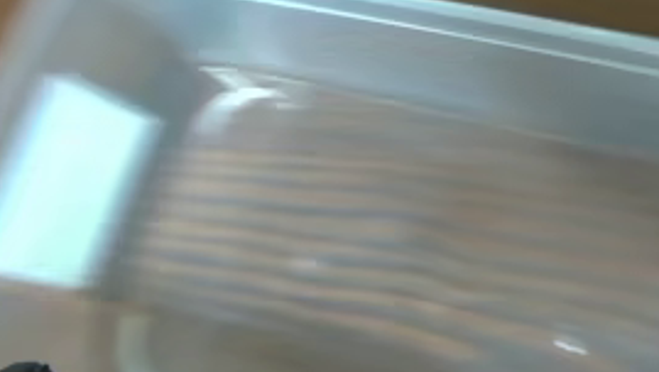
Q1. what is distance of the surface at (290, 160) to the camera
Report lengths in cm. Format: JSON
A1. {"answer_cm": 38.3}

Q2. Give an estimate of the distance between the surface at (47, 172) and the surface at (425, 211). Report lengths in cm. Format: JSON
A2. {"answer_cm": 16.0}

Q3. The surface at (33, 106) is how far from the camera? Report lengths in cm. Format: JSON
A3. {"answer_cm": 34.5}

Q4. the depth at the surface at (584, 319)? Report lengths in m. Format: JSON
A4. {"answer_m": 0.313}

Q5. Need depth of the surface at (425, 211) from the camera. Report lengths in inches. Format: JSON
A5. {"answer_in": 13.8}

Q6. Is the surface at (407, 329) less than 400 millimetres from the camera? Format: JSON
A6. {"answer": true}

